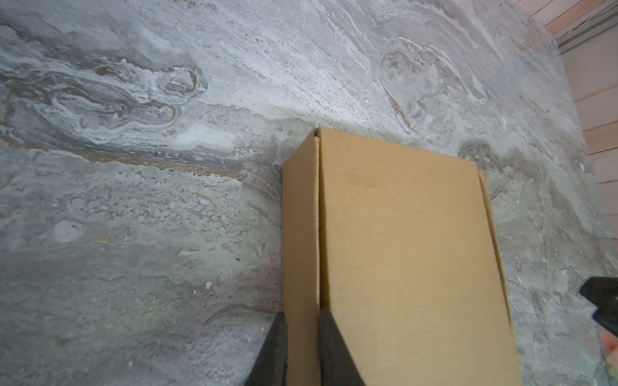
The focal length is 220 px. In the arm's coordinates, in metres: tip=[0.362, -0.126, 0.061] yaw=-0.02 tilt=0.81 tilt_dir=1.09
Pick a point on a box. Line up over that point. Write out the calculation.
Box: at (389, 245)
Where the gripper would land: (302, 319)
Error right in the picture ≈ 0.043 m
Error up in the picture ≈ 0.029 m
Picture right, in the arm's axes = (cos(yaw), sin(yaw)) = (cos(-0.02), sin(-0.02)) = (1.000, -0.020)
Picture up, in the arm's axes = (-sin(yaw), cos(yaw)) = (0.020, 1.000)
Move = error right × picture right + error up × picture up = 0.043 × (1.000, -0.020) + 0.029 × (0.020, 1.000) = (0.044, 0.028) m
New position = tip + move = (0.362, -0.126) + (0.044, 0.028) = (0.406, -0.098) m
Length of the move = √(0.044² + 0.028²) = 0.052 m
Lined up already (within 0.02 m)? 0.052 ≥ 0.02, so no
